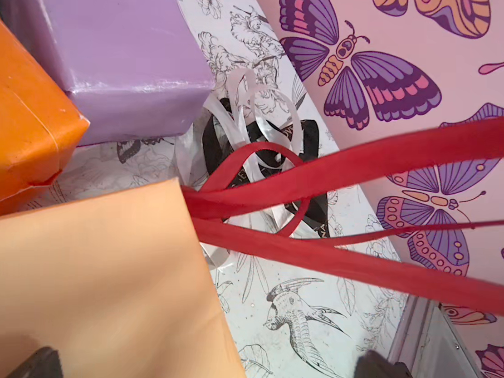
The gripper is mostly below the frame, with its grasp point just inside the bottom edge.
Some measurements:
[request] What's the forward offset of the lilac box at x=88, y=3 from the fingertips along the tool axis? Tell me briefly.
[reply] 195mm.
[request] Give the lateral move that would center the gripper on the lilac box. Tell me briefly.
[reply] Roughly 87mm to the left.
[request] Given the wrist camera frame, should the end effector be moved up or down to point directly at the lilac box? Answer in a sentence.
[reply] That's a move up.
